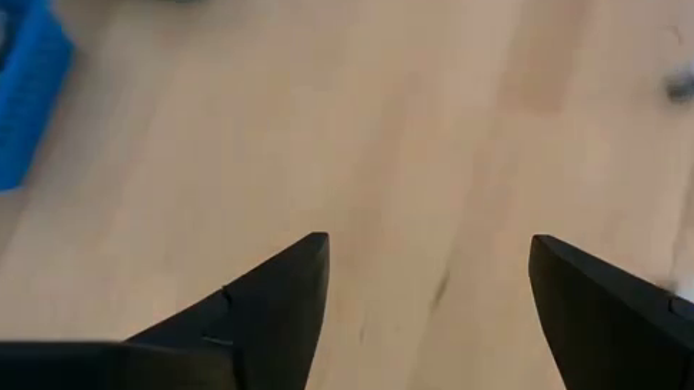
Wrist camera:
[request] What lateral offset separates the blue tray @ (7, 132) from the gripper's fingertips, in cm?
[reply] 20.2 cm left
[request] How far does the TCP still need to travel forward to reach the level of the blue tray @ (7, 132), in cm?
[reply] about 12.8 cm
